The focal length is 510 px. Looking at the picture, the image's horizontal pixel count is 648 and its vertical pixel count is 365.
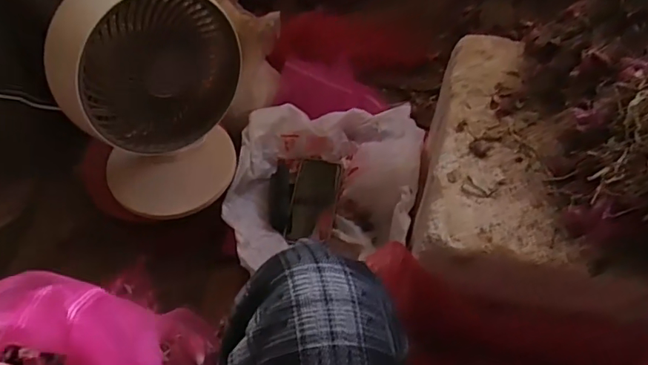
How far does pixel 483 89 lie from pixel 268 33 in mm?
415

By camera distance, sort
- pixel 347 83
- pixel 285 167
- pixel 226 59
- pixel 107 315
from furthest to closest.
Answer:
pixel 347 83 → pixel 285 167 → pixel 226 59 → pixel 107 315

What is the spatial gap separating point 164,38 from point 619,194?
562 millimetres

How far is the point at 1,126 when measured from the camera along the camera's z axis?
1.076 m

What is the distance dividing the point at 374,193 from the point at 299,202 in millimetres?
1055

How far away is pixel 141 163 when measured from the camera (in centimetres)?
87.5

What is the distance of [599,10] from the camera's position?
678mm

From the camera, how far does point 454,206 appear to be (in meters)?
0.629

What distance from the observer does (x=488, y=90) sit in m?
0.738

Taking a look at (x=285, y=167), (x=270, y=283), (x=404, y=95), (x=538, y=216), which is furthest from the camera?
(x=404, y=95)

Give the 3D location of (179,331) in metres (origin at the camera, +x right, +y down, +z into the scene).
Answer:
(-0.188, 0.195, 0.670)

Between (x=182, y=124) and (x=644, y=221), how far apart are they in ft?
1.960

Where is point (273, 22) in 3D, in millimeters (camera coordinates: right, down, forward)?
(-89, -280, 901)

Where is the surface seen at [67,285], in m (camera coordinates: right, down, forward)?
(-0.246, 0.099, 0.494)

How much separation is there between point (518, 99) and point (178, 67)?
1.568 ft

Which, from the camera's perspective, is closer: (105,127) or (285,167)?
(105,127)

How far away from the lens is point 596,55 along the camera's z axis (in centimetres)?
63.5

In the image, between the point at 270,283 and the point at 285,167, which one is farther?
the point at 285,167

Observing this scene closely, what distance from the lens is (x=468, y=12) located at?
141.1 cm

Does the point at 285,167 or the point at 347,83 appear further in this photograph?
the point at 347,83

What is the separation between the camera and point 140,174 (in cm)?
86.8

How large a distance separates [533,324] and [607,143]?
0.255 m

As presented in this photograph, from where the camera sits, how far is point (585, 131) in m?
0.583
